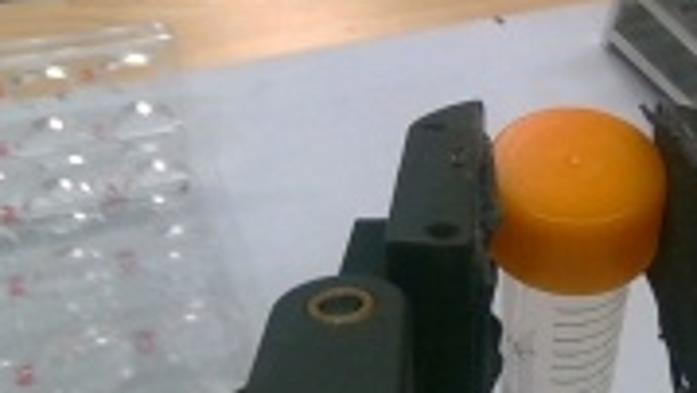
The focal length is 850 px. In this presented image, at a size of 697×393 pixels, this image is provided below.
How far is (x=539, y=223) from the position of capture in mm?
88

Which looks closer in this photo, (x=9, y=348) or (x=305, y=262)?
(x=9, y=348)

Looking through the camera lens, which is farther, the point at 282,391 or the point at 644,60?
the point at 644,60

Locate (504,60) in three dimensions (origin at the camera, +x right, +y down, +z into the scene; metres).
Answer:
(0.073, -0.063, 0.385)

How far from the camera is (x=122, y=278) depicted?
209 mm

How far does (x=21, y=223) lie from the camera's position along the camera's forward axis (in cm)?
21.9

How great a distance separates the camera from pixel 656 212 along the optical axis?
0.09 metres

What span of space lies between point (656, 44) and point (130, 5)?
0.843 ft

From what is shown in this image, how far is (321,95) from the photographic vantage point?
1.198 feet

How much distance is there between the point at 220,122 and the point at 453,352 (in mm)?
284

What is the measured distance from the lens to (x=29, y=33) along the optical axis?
41.9 centimetres

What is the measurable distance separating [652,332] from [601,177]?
0.21m

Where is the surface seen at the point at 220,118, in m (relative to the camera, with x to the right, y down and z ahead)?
(-0.050, -0.032, 0.353)

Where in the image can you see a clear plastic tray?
(36, 223)

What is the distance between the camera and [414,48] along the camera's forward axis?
0.39 m

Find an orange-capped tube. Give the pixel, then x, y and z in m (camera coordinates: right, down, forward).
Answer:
[570, 321], at (0.025, 0.014, 0.094)

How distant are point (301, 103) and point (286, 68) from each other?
0.082 ft

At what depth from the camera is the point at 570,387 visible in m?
0.10

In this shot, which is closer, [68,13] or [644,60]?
[644,60]
